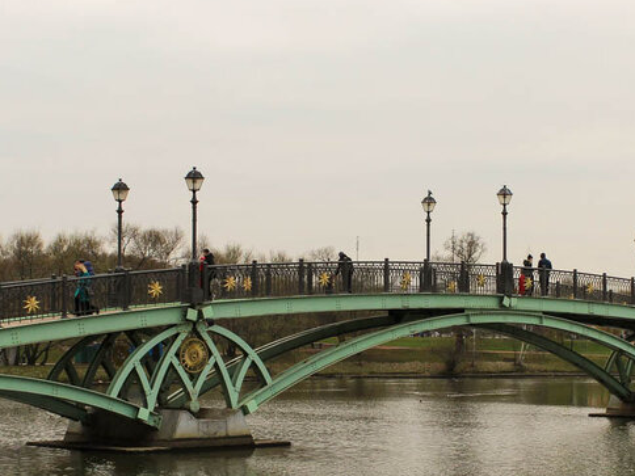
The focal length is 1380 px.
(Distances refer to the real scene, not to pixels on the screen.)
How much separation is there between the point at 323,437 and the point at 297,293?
750cm

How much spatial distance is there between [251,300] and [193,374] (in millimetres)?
2505

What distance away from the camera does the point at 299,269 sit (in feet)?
127

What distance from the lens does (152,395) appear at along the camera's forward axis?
120 feet

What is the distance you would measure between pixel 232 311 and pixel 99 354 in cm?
373

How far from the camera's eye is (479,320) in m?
43.4

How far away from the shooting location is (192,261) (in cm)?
3759

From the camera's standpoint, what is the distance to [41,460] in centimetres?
3547

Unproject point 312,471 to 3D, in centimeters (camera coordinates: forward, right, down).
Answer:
(3315, -11, 563)

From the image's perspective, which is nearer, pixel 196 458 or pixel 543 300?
pixel 196 458

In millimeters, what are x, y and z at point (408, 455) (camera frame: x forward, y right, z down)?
(38375, 2553, 6109)

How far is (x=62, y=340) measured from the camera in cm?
3376

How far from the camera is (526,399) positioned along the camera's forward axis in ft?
239

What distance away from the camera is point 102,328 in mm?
34170

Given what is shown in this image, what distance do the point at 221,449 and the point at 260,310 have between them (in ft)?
12.8

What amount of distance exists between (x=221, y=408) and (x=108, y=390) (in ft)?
12.3

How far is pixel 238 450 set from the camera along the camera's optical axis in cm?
3771

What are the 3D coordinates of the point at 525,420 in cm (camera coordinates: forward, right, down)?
(5526, 843, 740)

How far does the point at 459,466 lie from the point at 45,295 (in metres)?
12.1
